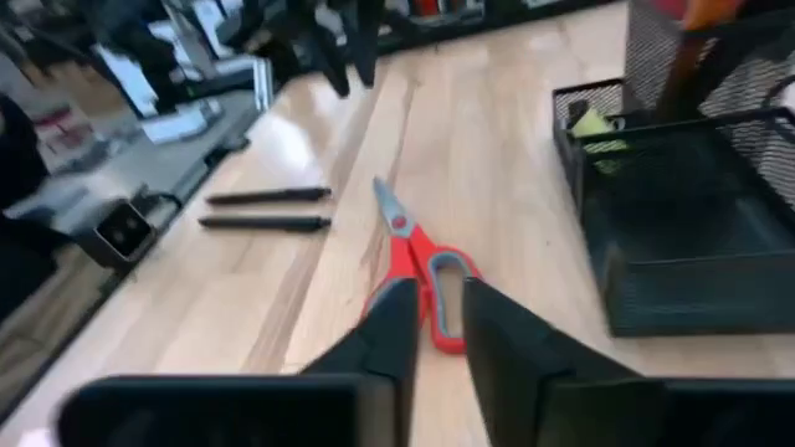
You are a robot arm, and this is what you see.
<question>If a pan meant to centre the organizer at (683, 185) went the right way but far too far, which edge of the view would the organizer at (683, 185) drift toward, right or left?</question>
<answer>Left</answer>
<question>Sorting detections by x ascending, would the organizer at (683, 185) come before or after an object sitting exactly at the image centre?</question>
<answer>After</answer>
